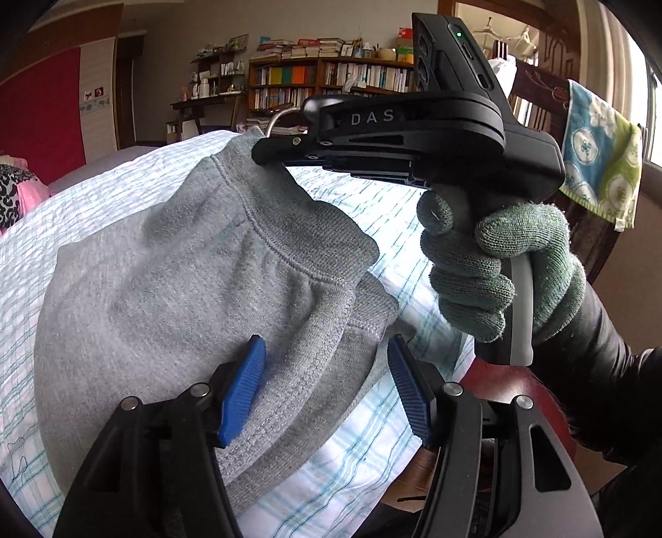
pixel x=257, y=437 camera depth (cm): 8.4
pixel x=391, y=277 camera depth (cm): 24.1
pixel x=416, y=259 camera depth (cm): 27.0
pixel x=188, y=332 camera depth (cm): 11.5
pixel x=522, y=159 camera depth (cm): 7.1
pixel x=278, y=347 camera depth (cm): 12.2
